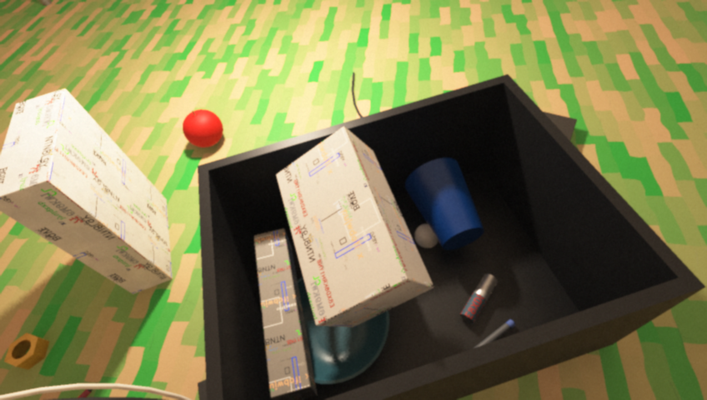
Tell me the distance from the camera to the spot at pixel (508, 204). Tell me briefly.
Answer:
Approximately 54.7 centimetres.
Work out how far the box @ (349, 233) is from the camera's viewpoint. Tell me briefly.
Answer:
Close to 33.2 centimetres.
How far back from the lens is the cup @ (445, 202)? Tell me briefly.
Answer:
I'd estimate 46.7 centimetres.
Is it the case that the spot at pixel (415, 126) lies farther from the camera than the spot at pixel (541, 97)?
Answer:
no
